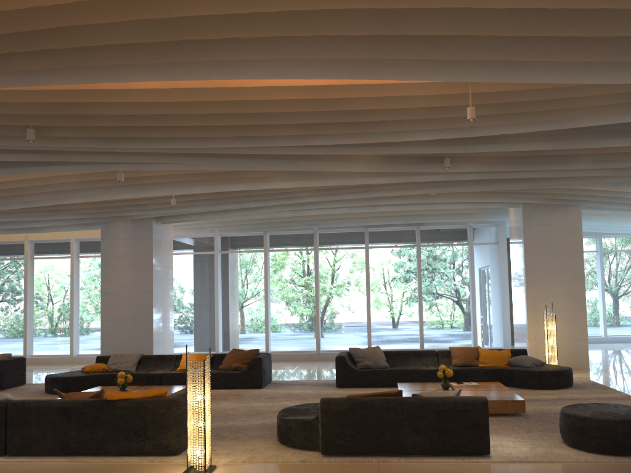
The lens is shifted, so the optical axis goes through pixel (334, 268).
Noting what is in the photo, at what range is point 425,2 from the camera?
4098mm

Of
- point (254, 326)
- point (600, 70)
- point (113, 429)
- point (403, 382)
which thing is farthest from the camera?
point (254, 326)

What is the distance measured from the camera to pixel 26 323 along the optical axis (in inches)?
603

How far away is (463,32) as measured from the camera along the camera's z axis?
4361 mm

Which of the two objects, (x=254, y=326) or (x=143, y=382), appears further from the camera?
(x=254, y=326)

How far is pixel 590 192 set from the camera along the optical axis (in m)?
11.5

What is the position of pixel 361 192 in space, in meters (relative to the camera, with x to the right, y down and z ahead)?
(0.50, -1.41, 10.17)

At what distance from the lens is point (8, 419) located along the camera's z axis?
5.77 meters

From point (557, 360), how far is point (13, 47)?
11.0 metres

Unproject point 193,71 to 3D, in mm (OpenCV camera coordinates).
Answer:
(-1220, -1696, 4718)

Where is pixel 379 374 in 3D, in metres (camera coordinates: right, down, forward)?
(0.79, 1.88, 9.68)

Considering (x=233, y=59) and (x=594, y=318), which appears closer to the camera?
(x=233, y=59)

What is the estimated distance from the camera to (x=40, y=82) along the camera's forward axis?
15.6ft

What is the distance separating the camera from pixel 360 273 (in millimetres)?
14826

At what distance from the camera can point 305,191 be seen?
10.4 metres

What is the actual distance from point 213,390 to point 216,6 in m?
7.24

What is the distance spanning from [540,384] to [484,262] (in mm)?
5919

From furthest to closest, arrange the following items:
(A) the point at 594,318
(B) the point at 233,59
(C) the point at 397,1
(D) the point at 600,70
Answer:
(A) the point at 594,318
(D) the point at 600,70
(B) the point at 233,59
(C) the point at 397,1

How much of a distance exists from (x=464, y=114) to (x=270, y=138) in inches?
92.4

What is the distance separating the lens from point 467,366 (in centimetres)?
996

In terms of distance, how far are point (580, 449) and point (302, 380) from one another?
242 inches

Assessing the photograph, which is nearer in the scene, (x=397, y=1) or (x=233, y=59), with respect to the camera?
(x=397, y=1)

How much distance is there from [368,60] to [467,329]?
35.4 feet
